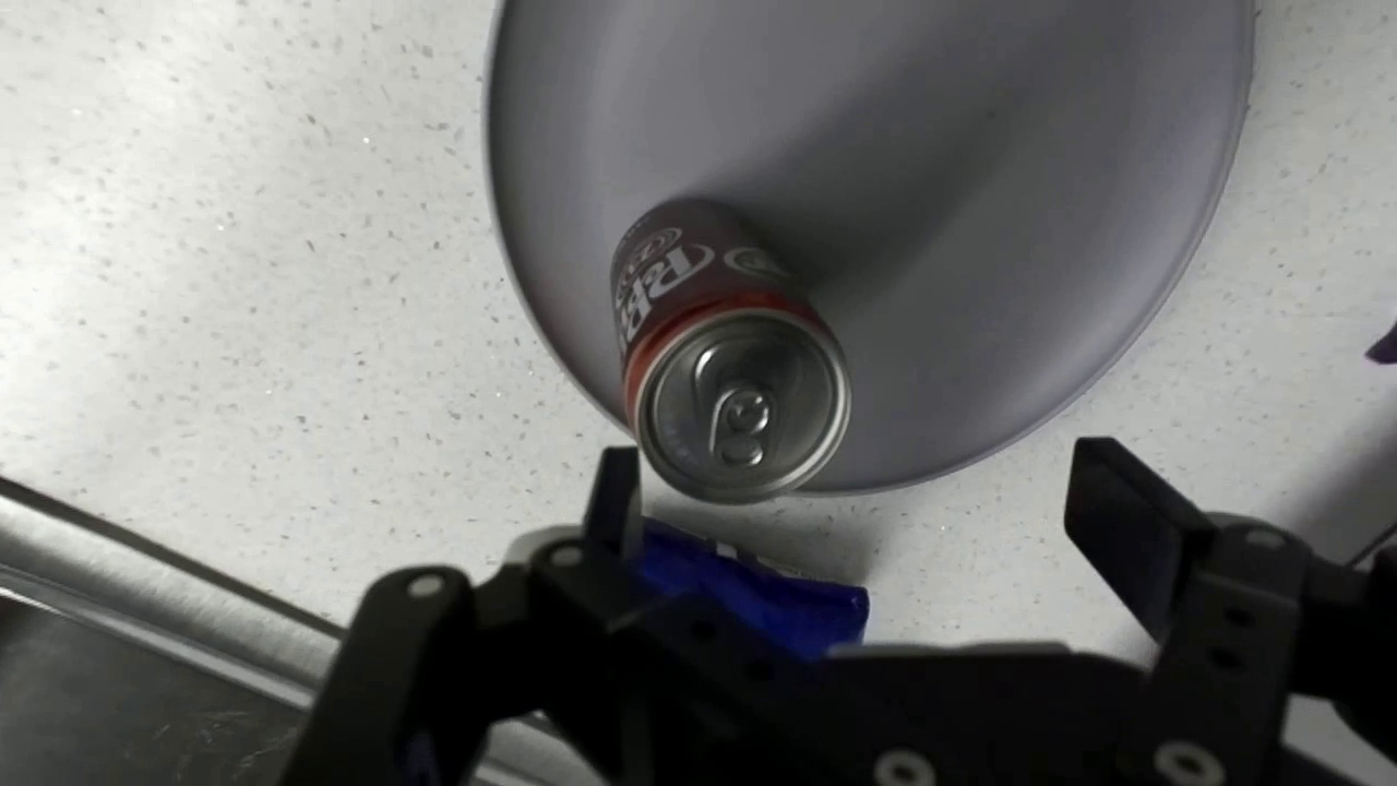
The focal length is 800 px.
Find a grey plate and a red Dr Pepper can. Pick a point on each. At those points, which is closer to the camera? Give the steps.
Grey plate: pixel (967, 149), depth ≈ 28.5 cm
Red Dr Pepper can: pixel (735, 372), depth ≈ 19.0 cm
Depths: 19.0 < 28.5
Closer to the camera: red Dr Pepper can
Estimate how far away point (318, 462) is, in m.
0.294
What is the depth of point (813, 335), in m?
0.189
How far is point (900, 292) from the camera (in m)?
0.304
